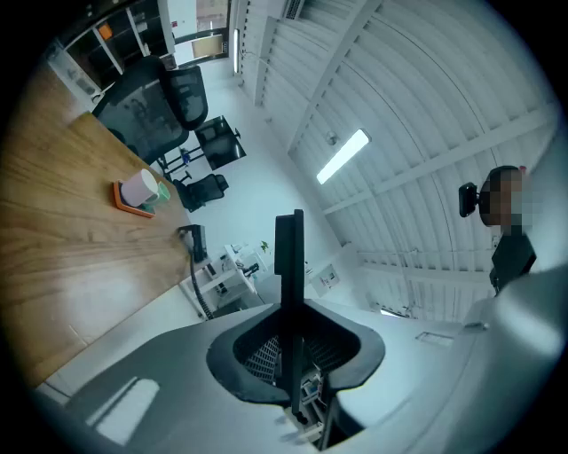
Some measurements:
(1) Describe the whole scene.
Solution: This is a wide, tilted fisheye view of a bright room with white walls and a ribbed white ceiling. A wooden table with cups on it is on the left, with black office chairs beyond it. A dark gripper is at the bottom centre, and a person with a blurred-out face is at the right edge.
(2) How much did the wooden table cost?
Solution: I can't tell the table's price from the photo.
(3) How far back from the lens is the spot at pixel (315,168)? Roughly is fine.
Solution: 2.6 m
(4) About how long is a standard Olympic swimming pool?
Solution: 50 metres
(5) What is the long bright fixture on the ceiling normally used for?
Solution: Lighting the room
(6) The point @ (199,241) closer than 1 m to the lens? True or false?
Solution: True
